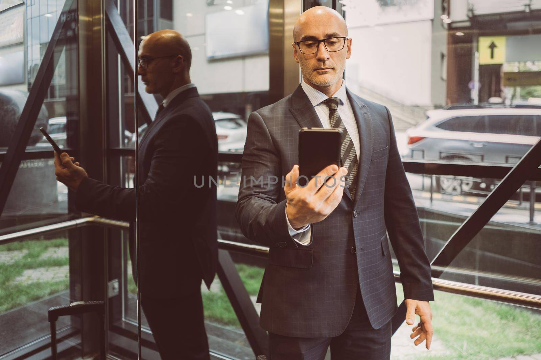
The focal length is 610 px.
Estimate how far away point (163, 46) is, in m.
1.35
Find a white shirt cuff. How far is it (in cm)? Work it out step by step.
Position in the image: (300, 233)
Endpoints: (285, 204), (309, 243)
Apparent size = sqrt((309 - 285)^2 + (243 - 204)^2) = 46 px
Real size: about 8.8 cm
Depth = focal length * real size / apparent size = 610 * 8.8 / 46 = 116.7 cm
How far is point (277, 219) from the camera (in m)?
1.13
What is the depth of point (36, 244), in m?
1.29
